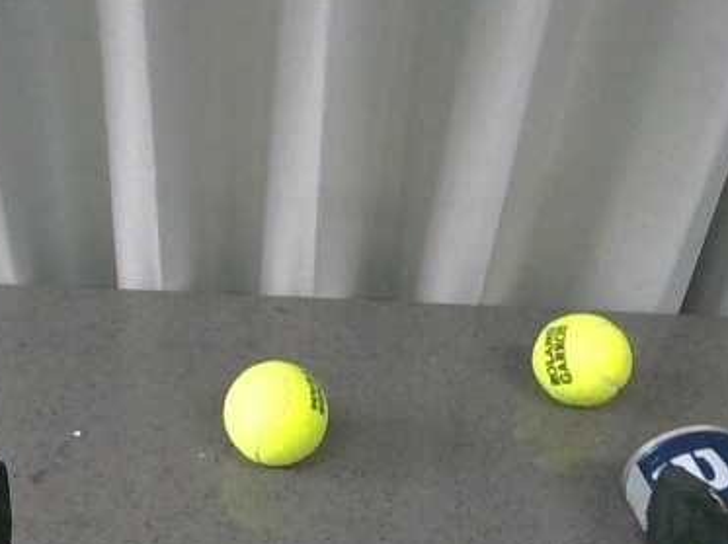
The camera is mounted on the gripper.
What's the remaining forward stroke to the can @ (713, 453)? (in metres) 0.222
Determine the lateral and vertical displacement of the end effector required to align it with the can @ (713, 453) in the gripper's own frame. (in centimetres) 21.9 right, 17.2 down
